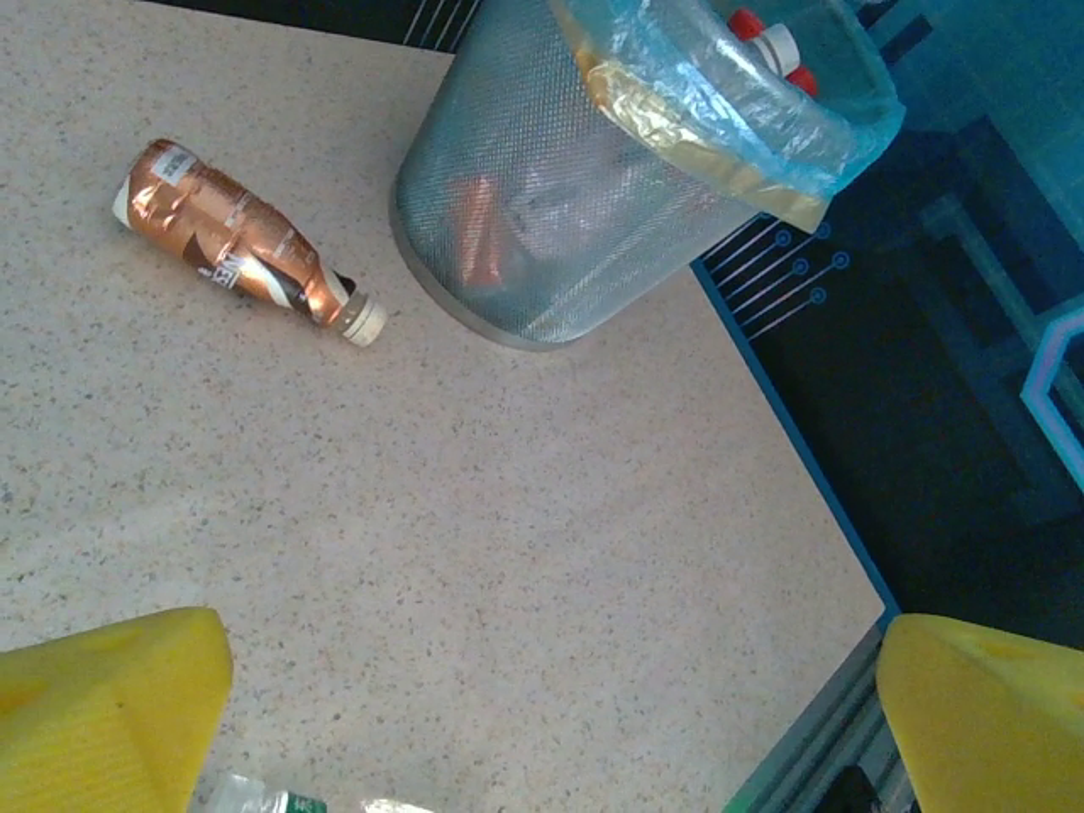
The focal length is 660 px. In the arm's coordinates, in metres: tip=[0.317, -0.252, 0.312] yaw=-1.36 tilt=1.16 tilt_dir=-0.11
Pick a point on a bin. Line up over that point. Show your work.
Bin: at (600, 136)
Where the gripper would land: (177, 770)
Error right in the image ≈ 0.093 m
Error up in the image ≈ 0.299 m
Image right, in the arm's axes = (cos(yaw), sin(yaw)) = (cos(-1.36), sin(-1.36)) = (0.209, -0.978)
Image up, in the arm's axes = (-sin(yaw), cos(yaw)) = (0.978, 0.209)
Move = error right × image right + error up × image up = 0.093 × (0.209, -0.978) + 0.299 × (0.978, 0.209) = (0.312, -0.028) m
Target = tip + move = (0.317, -0.252) + (0.312, -0.028) = (0.629, -0.280) m
Distance to move = √(0.312² + (-0.028)²) = 0.313 m
Lined up before the move (within 0.02 m)? 0.313 ≥ 0.02, so no
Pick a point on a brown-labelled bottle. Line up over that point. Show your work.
Brown-labelled bottle: at (178, 202)
Where the gripper would land: (177, 770)
Error right in the image ≈ -0.088 m
Error up in the image ≈ 0.270 m
Image right, in the arm's axes = (cos(yaw), sin(yaw)) = (cos(-1.36), sin(-1.36)) = (0.209, -0.978)
Image up, in the arm's axes = (-sin(yaw), cos(yaw)) = (0.978, 0.209)
Move = error right × image right + error up × image up = -0.088 × (0.209, -0.978) + 0.270 × (0.978, 0.209) = (0.246, 0.142) m
Target = tip + move = (0.317, -0.252) + (0.246, 0.142) = (0.563, -0.110) m
Distance to move = √(0.246² + 0.142²) = 0.284 m
Lined up before the move (within 0.02 m)? 0.284 ≥ 0.02, so no
